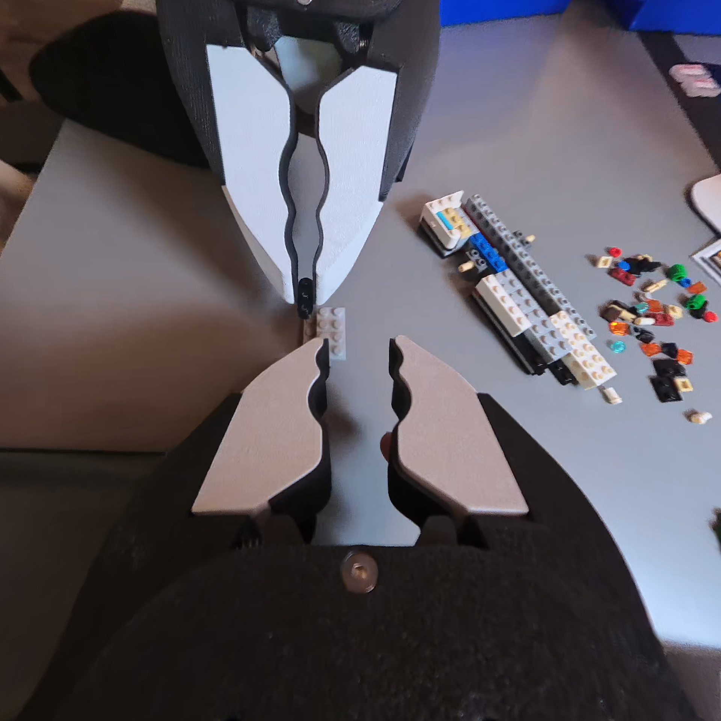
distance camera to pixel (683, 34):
369 mm.
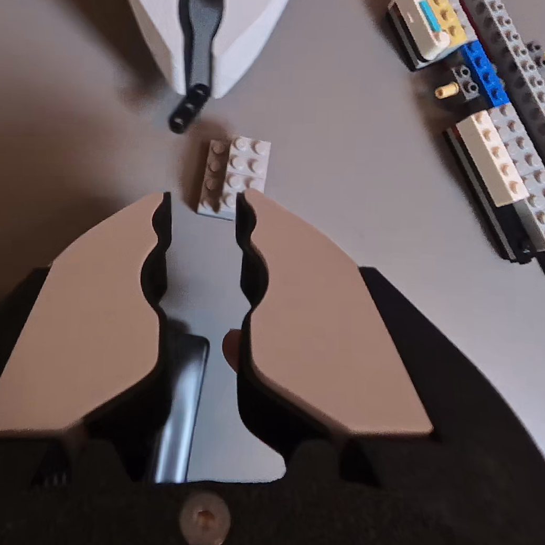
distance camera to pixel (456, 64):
204 mm.
